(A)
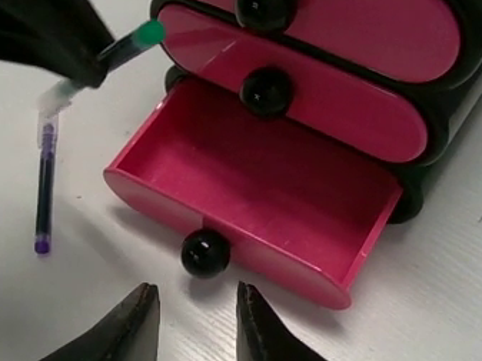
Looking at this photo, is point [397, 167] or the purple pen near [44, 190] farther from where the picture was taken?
purple pen near [44, 190]
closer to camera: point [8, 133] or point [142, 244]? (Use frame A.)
point [142, 244]
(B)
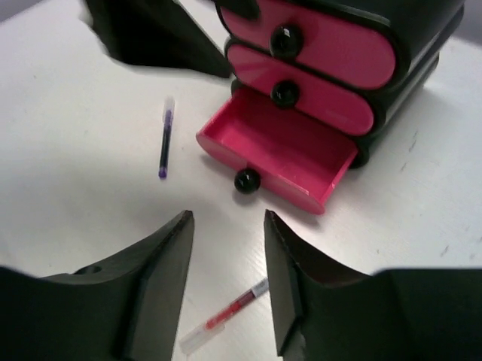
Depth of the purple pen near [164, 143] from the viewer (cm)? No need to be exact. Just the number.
41
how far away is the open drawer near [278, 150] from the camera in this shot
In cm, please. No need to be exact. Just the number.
37
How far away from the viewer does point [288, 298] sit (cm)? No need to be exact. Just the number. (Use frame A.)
35
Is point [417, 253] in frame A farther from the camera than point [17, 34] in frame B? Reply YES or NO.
NO
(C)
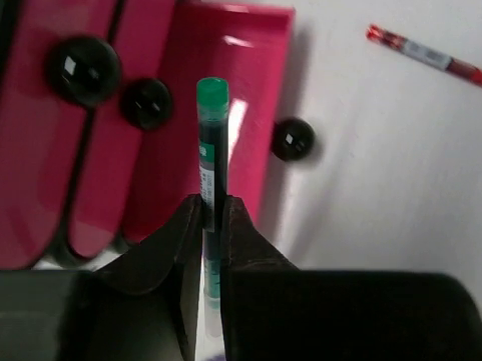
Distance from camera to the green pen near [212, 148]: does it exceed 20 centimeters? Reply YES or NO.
NO
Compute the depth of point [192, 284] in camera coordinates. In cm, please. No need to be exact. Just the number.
10
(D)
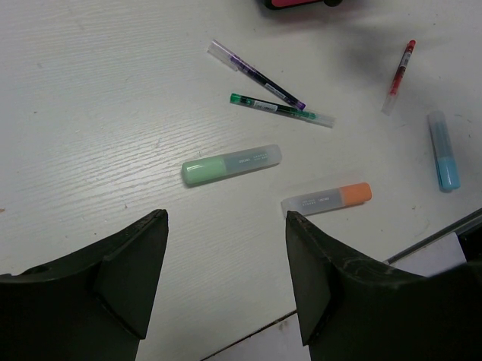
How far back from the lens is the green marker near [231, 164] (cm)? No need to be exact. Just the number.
33
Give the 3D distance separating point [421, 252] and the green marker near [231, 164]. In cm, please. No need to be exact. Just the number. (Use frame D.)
29
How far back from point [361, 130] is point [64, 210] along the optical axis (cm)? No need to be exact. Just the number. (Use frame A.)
8
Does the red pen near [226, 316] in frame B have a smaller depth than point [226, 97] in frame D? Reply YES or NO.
YES
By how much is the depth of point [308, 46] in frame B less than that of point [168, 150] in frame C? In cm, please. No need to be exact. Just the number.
4
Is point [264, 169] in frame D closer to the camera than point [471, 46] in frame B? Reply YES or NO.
YES
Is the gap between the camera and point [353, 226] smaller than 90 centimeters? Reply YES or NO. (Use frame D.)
YES
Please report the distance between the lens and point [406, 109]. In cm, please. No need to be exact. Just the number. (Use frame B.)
40
